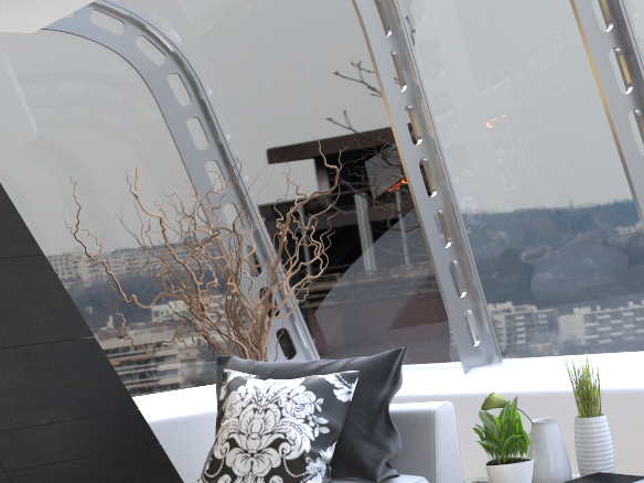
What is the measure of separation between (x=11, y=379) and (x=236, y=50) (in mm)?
2491

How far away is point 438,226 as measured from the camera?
560 cm

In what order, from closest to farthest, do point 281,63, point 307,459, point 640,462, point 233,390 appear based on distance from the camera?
point 307,459, point 233,390, point 640,462, point 281,63

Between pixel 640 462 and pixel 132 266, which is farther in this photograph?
pixel 132 266

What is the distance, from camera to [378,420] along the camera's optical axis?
4073 millimetres

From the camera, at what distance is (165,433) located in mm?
5653

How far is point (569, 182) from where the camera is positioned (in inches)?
198

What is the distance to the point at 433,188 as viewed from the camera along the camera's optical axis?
5.45m

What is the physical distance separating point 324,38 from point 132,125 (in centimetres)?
137

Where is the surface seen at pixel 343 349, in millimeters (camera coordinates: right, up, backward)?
(139, -700, -6339)

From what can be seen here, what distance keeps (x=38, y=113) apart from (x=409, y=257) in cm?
238

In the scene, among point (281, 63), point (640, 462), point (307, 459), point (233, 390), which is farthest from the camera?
point (281, 63)

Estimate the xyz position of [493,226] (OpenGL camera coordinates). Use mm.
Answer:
(935, 79, -5384)

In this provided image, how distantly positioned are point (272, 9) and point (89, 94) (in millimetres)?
1258

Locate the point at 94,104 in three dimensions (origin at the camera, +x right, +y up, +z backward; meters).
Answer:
(-1.40, 0.84, -6.03)

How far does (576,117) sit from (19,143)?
3.16m

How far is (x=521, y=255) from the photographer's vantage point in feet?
17.5

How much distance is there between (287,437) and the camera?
12.8 ft

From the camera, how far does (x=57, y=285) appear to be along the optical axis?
4849 millimetres

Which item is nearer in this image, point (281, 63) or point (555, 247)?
point (555, 247)

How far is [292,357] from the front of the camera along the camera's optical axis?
651cm

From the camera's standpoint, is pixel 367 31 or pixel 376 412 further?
pixel 367 31

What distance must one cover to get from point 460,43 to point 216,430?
239 centimetres
